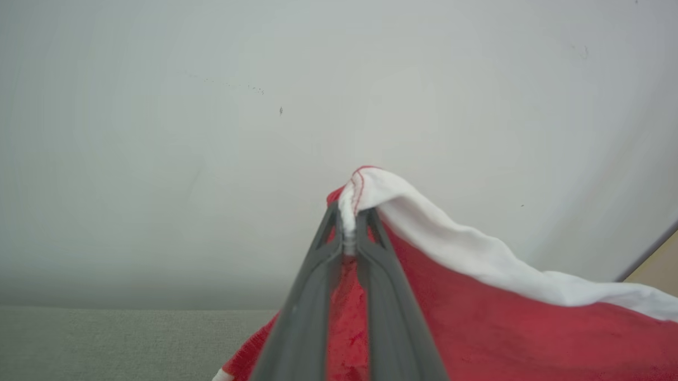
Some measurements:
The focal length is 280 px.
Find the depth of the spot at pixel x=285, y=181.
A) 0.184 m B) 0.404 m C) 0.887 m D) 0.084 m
B
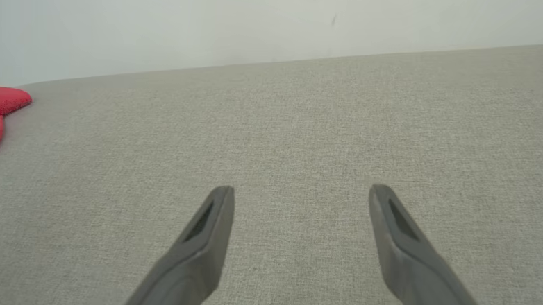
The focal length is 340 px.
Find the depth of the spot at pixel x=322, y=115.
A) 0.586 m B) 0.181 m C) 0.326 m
C
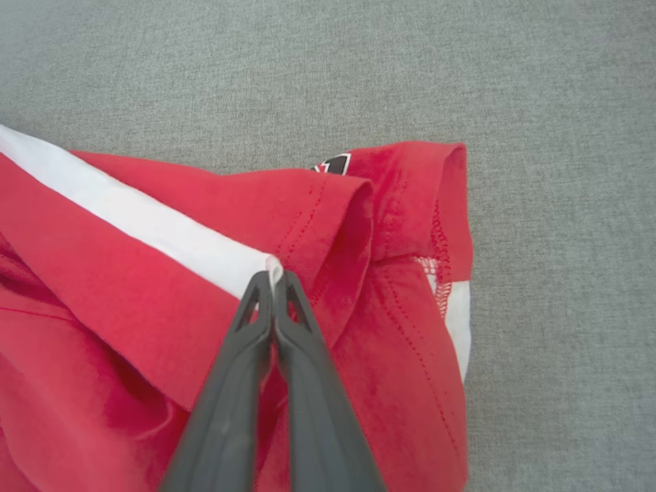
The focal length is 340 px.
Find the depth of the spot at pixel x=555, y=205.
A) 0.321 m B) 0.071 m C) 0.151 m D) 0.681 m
C
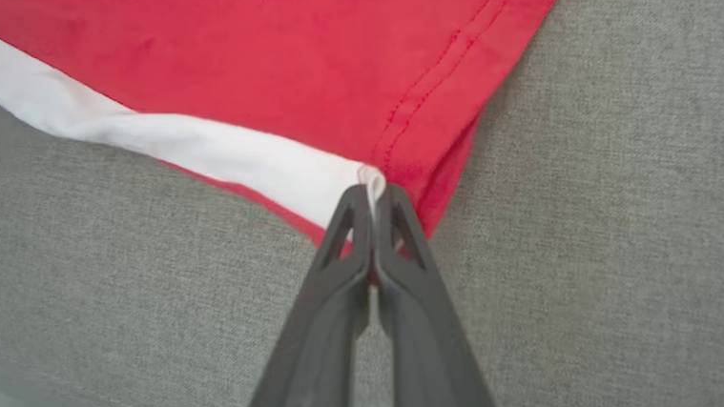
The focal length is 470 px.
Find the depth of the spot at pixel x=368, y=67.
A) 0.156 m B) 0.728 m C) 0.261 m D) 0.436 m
A
